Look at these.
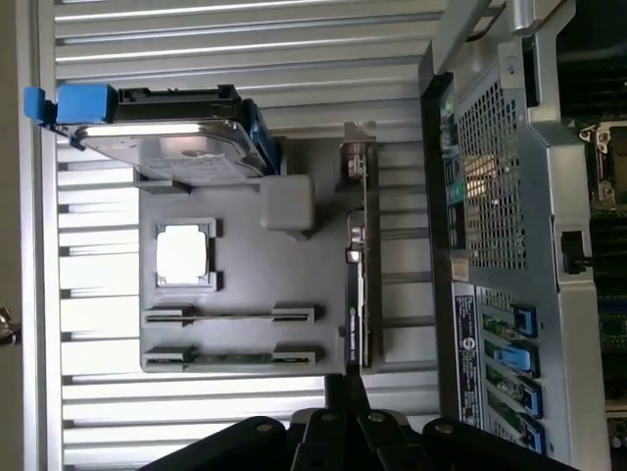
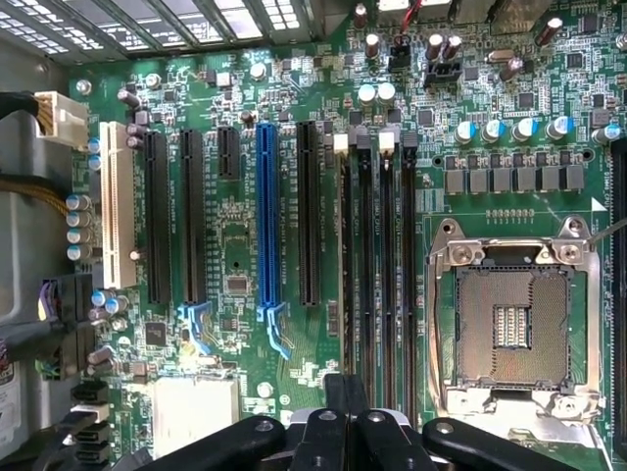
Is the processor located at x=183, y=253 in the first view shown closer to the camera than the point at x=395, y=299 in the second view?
no

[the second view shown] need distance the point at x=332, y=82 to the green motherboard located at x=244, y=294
4.7 inches

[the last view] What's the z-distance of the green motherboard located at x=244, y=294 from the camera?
8.0 inches

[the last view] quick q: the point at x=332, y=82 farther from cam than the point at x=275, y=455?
yes

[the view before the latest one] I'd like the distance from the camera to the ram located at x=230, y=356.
13.3 inches

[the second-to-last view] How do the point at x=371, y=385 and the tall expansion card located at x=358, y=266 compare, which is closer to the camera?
the tall expansion card located at x=358, y=266

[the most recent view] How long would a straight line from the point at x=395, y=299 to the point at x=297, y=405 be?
3.0 inches

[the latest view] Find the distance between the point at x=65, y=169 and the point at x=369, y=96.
6.8 inches

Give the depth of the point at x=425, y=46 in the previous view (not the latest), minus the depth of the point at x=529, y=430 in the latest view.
7.2 inches

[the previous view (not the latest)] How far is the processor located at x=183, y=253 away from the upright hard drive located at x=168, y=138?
5.7 inches

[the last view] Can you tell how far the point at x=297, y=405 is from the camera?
7.9 inches

